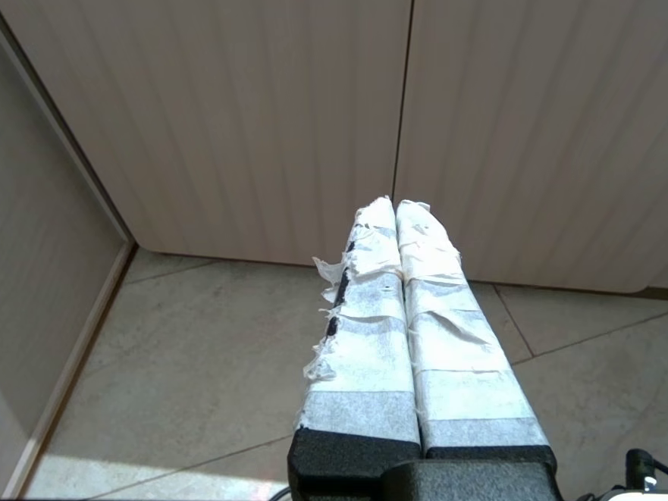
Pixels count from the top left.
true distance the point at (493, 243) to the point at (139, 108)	0.51 meters
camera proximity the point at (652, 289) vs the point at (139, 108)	the point at (139, 108)
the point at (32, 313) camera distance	0.68 meters
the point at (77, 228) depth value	0.75 meters
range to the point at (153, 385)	0.77 meters
